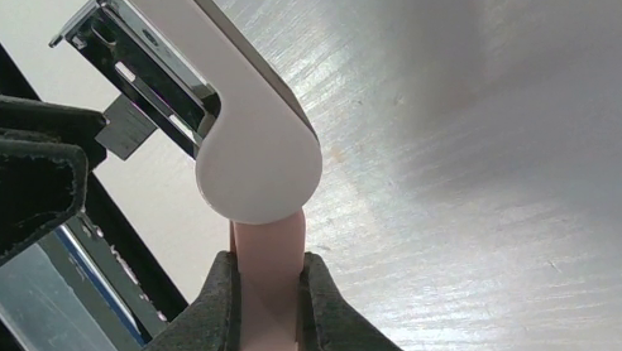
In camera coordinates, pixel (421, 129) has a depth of 13.9 cm.
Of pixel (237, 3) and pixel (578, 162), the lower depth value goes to pixel (578, 162).
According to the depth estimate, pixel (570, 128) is 11.7 cm from the camera.
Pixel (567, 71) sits 11.1 cm from the camera.
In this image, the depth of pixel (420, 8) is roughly 12.3 cm.
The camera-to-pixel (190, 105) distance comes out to 11.9 cm.
